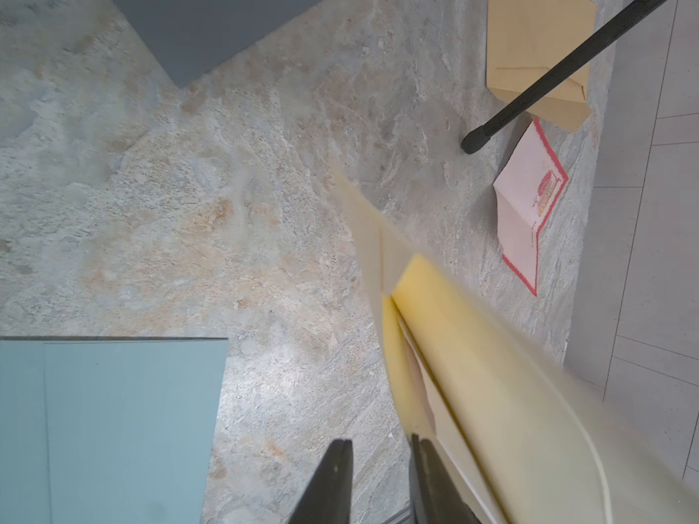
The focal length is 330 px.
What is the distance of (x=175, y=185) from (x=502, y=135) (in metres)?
0.324

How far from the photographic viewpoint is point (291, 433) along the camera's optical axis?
0.926 feet

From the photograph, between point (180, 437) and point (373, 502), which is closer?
point (180, 437)

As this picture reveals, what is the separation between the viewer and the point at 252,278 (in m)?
0.244

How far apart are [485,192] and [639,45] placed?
415 mm

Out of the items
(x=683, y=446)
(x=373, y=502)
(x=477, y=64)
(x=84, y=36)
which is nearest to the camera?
(x=84, y=36)

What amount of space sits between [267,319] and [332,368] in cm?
7.6

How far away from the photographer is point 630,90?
0.494 m

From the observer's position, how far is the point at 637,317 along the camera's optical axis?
1.647 ft

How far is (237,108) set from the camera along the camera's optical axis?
0.723 ft

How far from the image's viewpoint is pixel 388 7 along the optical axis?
0.852ft

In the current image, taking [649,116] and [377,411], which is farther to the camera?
[649,116]

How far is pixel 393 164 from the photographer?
288 mm

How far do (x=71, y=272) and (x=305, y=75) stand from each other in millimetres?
180

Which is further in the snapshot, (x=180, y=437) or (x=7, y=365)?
(x=180, y=437)

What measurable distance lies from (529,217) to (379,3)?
0.957ft

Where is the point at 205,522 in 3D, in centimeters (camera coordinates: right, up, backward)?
(-10.6, -18.3, -25.8)

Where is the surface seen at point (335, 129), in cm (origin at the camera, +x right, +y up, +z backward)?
(-0.9, 9.5, -25.5)

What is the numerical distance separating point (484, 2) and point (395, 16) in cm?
11.5

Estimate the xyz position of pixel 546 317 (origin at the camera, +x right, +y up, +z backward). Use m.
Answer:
(0.303, -0.081, -0.476)

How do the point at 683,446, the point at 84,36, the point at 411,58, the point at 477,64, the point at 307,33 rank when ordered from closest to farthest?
the point at 84,36
the point at 307,33
the point at 411,58
the point at 477,64
the point at 683,446

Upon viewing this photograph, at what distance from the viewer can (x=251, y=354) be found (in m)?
0.254

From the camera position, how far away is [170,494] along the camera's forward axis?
0.791 ft
